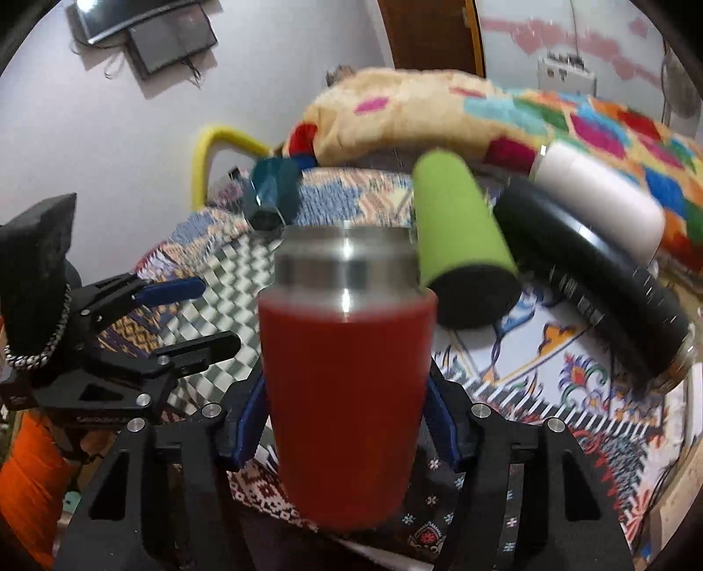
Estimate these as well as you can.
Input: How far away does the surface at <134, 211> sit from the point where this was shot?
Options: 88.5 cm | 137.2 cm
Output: 88.5 cm
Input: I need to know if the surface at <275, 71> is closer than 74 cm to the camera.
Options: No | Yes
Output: No
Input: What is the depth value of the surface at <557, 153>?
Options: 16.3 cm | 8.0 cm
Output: 16.3 cm
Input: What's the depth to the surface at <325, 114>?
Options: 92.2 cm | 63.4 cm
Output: 63.4 cm
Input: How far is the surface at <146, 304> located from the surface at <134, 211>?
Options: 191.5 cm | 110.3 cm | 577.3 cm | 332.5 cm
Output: 110.3 cm
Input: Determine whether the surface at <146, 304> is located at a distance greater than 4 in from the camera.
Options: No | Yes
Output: Yes
